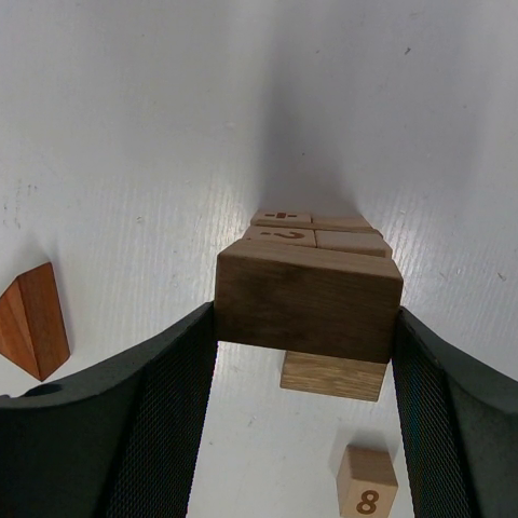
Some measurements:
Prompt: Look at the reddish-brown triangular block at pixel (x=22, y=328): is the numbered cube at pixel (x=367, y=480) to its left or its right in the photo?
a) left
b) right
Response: b

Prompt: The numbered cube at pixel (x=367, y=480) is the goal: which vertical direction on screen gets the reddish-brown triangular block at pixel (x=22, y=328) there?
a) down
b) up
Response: a

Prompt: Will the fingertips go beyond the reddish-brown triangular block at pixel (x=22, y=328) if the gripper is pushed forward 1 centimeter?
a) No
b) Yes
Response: a

